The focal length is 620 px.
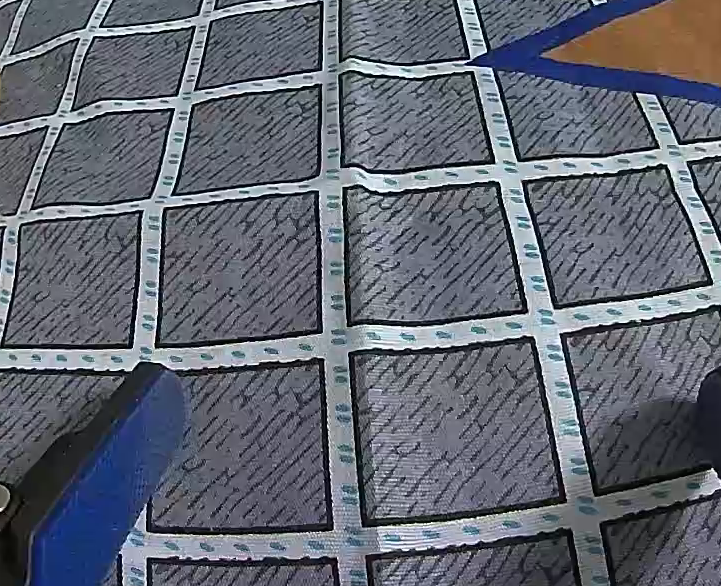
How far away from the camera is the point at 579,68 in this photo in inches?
6.03

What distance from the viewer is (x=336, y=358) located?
0.122m

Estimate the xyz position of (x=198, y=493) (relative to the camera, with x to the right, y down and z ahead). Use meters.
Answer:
(-0.032, 0.039, 0.113)

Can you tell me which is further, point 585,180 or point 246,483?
point 585,180

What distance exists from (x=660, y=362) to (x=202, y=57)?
0.150 m

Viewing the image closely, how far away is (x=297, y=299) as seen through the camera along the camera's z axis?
0.130 meters

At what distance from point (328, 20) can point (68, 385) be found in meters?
0.125

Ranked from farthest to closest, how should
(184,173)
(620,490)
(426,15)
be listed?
1. (426,15)
2. (184,173)
3. (620,490)

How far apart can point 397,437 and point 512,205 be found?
0.191ft

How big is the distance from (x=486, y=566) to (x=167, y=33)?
17.7 cm

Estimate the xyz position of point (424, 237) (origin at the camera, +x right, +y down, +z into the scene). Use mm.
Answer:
(14, -12, 134)

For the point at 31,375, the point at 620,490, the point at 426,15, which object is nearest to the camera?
the point at 620,490

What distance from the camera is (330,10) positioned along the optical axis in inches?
6.86

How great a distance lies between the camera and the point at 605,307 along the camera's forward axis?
0.121 meters

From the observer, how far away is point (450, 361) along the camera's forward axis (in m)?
0.120

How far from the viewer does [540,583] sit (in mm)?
98

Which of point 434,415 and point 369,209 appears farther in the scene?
point 369,209

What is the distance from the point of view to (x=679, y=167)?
0.438ft

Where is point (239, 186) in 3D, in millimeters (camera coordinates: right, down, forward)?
(-30, -25, 146)

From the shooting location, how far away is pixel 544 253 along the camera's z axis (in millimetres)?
128

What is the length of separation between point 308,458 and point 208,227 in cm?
5.9

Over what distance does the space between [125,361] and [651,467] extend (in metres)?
0.109
